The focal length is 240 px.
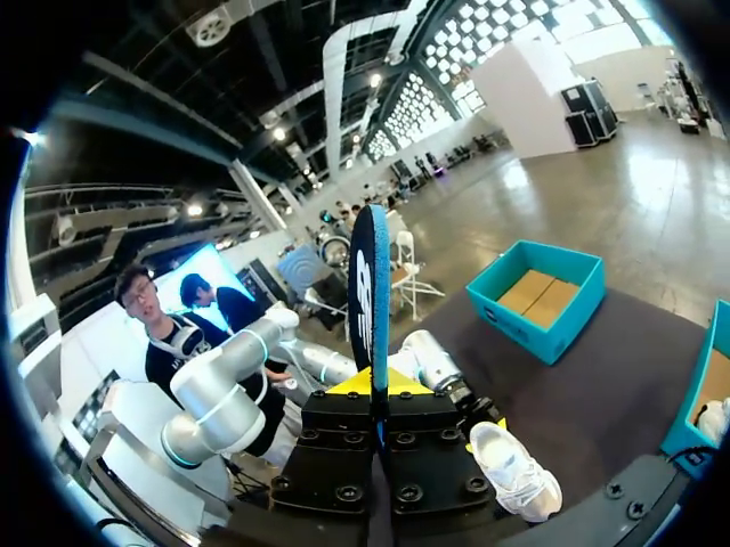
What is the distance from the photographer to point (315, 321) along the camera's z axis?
4.284 m

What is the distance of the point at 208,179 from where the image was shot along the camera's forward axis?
4.942 meters

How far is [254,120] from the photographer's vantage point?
4.434 m

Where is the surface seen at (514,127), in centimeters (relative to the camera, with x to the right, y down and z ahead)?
(321.9, -369.7, 424.3)

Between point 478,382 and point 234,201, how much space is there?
8.117 meters

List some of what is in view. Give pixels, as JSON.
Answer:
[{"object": "shoe", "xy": [519, 467]}, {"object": "insole", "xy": [367, 296]}]

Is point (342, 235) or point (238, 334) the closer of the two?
point (238, 334)

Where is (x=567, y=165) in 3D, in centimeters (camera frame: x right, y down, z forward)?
(357.5, -220.4, 317.6)

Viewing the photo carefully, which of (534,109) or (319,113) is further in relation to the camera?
(319,113)

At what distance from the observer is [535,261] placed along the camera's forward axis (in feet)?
2.497

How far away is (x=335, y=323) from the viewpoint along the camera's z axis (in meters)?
3.534

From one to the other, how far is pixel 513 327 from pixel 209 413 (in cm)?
73.0

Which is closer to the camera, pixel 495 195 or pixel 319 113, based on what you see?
pixel 495 195

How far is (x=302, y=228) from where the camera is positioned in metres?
7.395

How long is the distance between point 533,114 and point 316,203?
677.9 centimetres

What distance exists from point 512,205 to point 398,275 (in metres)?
2.430

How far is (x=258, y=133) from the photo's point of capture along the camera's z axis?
16.380 ft

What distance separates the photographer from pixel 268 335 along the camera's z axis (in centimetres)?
56.7
